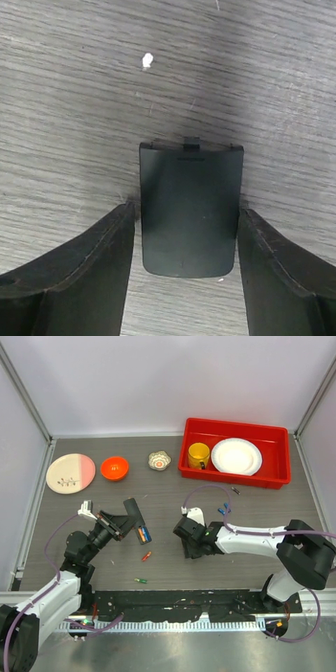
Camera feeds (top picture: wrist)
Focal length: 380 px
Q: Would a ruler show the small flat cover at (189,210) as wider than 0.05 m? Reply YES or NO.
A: NO
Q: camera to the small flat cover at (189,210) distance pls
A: Depth: 5.6 in.
